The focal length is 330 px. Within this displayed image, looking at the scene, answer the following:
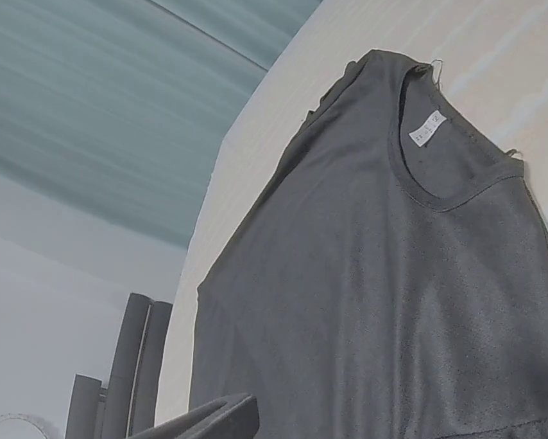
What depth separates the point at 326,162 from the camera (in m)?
0.388

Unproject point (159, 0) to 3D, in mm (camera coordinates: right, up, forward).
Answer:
(-604, 997, 1459)

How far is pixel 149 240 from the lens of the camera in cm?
277.6

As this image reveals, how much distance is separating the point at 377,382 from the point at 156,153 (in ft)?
7.068

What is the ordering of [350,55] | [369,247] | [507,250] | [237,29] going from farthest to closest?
1. [237,29]
2. [350,55]
3. [369,247]
4. [507,250]

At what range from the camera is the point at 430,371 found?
15.6 cm

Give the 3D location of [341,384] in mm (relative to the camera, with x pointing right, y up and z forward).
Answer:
(43, -118, 222)

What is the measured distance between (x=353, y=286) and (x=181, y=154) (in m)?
2.015

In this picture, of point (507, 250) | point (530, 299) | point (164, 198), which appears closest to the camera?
point (530, 299)

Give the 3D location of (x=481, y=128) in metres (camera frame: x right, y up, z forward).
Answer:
(0.138, 0.065, 0.193)

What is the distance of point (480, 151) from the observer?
7.21 inches

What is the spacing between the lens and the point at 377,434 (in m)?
0.172

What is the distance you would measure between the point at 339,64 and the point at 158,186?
2006 mm

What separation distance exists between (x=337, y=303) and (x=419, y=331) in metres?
0.098

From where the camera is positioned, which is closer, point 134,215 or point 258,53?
point 258,53

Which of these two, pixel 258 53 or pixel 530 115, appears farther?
pixel 258 53

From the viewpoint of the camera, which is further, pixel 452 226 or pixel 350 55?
pixel 350 55

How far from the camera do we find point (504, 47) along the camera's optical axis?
0.653 ft

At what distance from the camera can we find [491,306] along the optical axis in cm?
13.7

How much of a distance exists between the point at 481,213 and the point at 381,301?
93mm

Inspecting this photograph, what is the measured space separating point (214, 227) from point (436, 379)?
785mm

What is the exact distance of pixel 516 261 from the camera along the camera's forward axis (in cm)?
13.4

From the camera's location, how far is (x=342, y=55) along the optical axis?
54.7 cm
